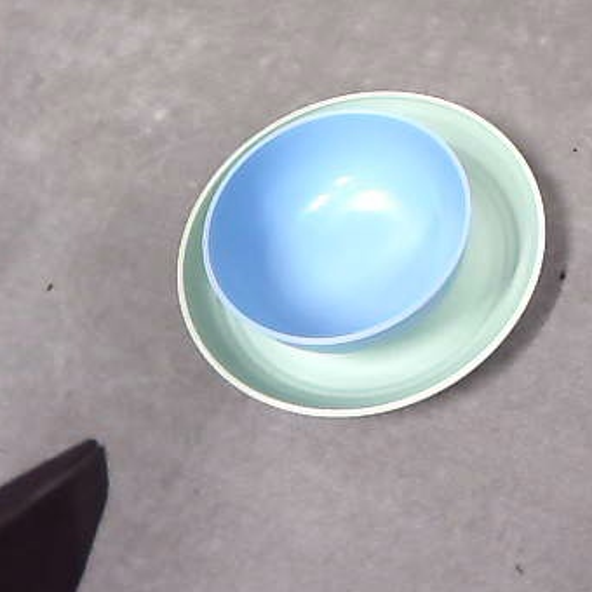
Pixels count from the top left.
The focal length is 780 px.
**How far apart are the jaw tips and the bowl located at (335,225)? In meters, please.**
about 0.337 m

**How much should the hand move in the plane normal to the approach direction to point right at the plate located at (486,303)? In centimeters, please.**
right 5.2 cm, down 9.2 cm

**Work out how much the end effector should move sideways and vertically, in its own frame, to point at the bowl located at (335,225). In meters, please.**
left 0.031 m, down 0.066 m

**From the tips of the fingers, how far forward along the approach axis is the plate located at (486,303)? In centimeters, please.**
about 27.7 cm

